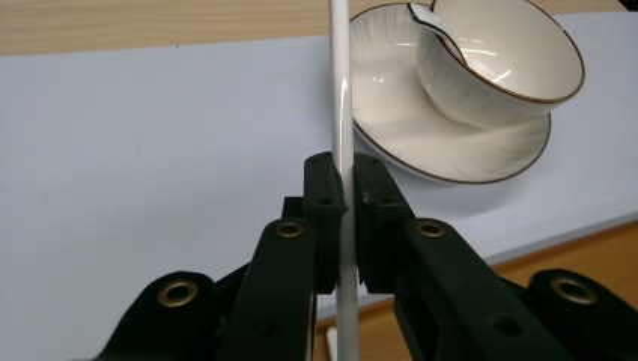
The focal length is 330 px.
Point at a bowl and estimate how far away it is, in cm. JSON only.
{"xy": [497, 92], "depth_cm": 20.1}
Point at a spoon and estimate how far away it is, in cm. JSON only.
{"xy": [423, 17], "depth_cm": 19.1}
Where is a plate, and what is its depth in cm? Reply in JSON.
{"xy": [449, 151], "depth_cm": 25.6}
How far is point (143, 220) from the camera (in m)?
0.197
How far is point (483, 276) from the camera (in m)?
0.061
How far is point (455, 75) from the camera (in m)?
0.210
